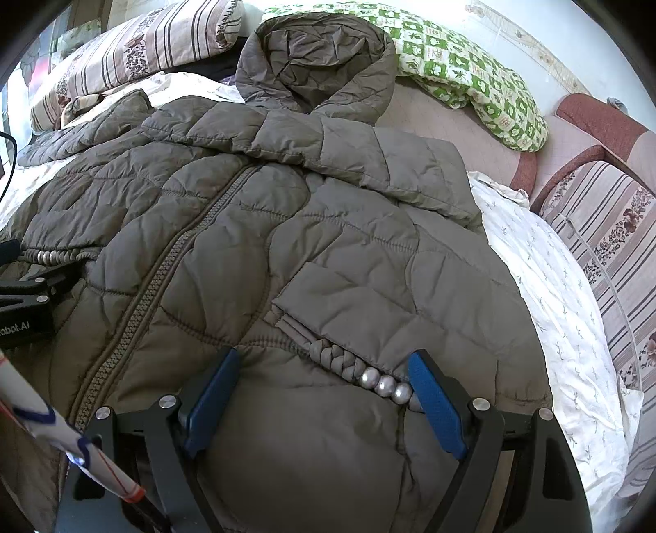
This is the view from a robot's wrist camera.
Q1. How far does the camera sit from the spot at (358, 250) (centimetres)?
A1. approx. 16.4 cm

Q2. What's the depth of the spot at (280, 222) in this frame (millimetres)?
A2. approx. 167 mm

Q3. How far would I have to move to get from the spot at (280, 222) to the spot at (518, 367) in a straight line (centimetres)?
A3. approx. 19.3 cm

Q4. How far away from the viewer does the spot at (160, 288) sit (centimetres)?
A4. approx. 11.2 cm

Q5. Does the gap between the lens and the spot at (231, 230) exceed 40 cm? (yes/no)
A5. no

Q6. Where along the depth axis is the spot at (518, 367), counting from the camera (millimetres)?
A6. approx. 126 mm

